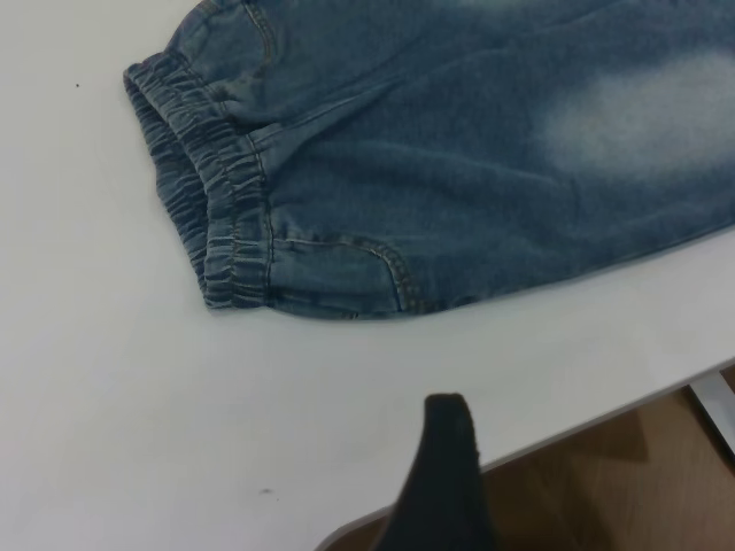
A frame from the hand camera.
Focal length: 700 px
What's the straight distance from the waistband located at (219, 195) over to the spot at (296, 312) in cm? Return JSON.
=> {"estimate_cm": 9.8}
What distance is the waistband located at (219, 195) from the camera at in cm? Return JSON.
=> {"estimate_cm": 48.4}
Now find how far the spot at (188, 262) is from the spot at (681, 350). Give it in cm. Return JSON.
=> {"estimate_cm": 33.1}
